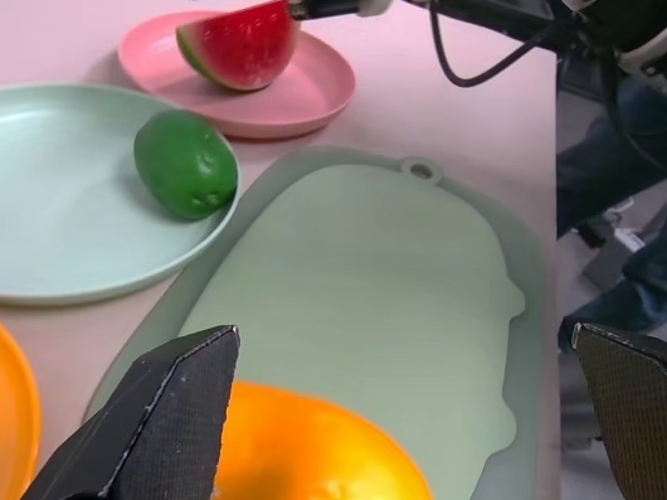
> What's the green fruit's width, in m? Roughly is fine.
0.06 metres
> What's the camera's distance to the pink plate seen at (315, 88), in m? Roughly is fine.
0.39 metres
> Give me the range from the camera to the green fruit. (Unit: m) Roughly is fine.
0.26 metres
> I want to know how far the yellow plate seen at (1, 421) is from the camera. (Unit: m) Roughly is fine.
0.17 metres
